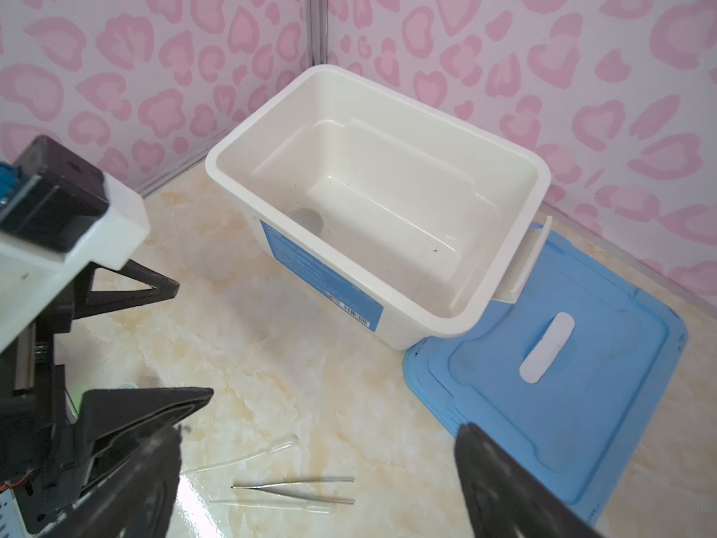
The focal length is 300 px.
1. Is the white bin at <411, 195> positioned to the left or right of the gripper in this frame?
right
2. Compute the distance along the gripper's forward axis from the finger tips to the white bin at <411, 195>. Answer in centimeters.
approx. 39.9 centimeters
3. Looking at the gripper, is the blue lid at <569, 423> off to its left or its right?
right
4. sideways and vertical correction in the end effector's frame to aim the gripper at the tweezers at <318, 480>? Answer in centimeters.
0.4 centimeters right and 27.3 centimeters down
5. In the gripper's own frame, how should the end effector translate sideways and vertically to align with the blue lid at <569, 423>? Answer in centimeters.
29.9 centimeters right and 22.2 centimeters down
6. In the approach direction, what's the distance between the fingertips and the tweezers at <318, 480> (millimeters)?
approx. 147 millimeters
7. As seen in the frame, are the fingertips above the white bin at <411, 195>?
no
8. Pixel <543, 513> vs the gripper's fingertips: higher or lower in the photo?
lower
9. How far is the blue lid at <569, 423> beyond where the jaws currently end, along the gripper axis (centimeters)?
approx. 17.6 centimeters
